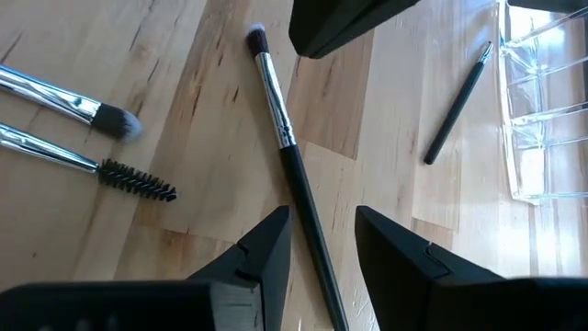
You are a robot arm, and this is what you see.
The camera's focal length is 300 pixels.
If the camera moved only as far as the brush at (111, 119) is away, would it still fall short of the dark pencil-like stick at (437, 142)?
Yes

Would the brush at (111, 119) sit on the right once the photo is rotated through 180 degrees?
Yes

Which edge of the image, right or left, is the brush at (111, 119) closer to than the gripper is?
Left

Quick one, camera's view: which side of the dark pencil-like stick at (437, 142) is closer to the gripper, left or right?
Left

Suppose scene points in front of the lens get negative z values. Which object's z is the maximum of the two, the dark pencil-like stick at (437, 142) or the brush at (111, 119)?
The brush

